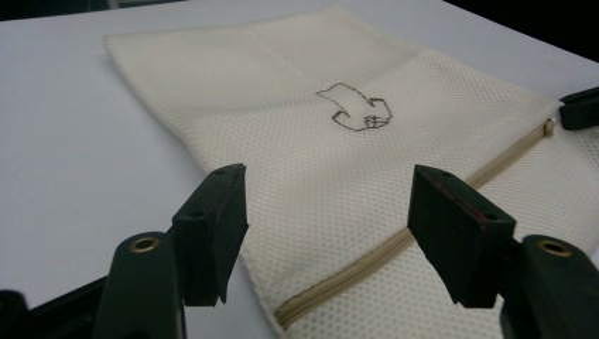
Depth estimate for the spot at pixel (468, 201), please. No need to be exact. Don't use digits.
Eight centimetres.
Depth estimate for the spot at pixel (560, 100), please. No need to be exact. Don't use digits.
Twenty-seven centimetres.
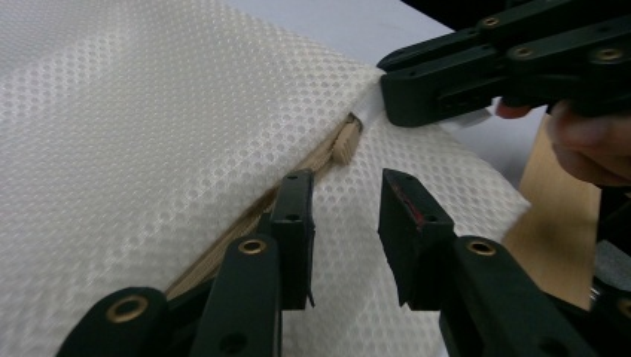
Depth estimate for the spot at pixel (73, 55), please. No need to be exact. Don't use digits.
Sixteen centimetres.
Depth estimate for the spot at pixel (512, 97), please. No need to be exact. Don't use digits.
Twelve centimetres.
